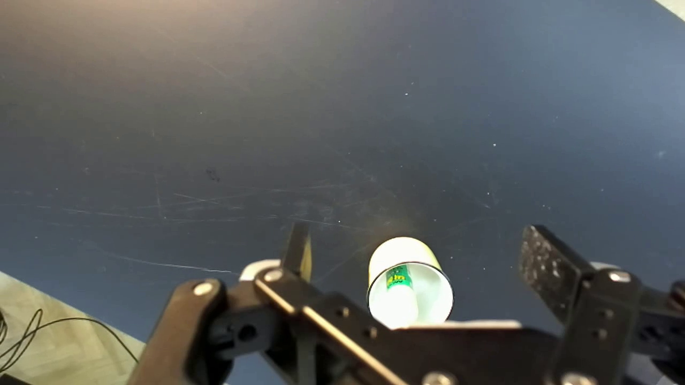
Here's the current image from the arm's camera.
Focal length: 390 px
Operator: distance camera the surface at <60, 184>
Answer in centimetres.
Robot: 49.9
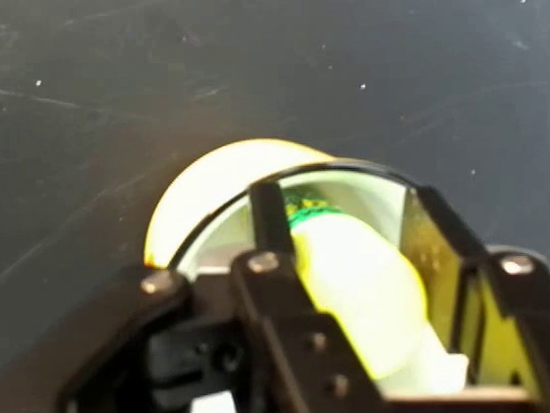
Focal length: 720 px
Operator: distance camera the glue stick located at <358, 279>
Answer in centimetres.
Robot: 14.8
